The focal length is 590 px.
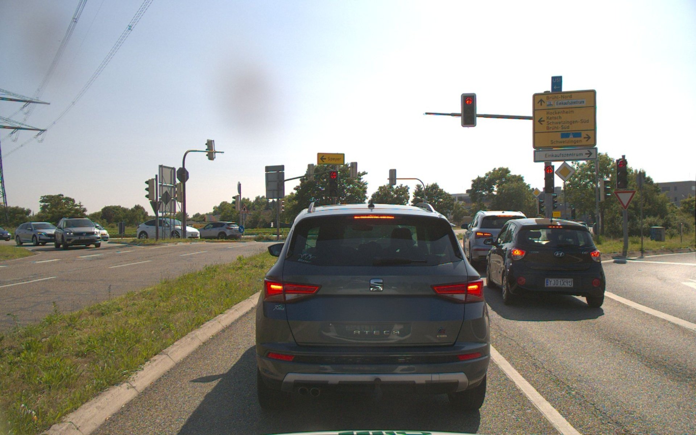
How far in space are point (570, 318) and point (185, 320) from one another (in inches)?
219

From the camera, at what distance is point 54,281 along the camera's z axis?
44.5ft

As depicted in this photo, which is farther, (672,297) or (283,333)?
(672,297)

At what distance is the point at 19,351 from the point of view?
18.5 ft

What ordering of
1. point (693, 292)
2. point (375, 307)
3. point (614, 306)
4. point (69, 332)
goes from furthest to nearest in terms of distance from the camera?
point (693, 292) > point (614, 306) > point (69, 332) > point (375, 307)

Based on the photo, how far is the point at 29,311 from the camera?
9.04 metres

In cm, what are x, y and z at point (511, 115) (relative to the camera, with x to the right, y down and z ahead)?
(676, -402, 2508)

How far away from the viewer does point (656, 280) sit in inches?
557

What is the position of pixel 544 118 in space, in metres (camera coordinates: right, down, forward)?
(8.01, -3.83, 24.62)

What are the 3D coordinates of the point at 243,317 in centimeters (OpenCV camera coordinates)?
(-167, 149, 883)

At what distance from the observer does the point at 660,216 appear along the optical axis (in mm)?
70560

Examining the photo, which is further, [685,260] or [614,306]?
[685,260]

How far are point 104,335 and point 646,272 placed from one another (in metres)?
14.5

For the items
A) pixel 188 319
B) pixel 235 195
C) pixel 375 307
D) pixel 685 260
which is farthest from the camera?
pixel 235 195

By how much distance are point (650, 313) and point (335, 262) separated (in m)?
7.58

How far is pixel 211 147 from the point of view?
40330 millimetres

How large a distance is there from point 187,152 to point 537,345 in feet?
109

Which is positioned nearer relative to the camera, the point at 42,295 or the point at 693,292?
the point at 42,295

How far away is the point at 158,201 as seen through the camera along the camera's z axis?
32.6 m

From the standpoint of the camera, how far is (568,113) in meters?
24.3

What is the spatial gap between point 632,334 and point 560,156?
17826mm

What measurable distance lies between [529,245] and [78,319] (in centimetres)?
703

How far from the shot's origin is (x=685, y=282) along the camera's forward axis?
45.8 feet
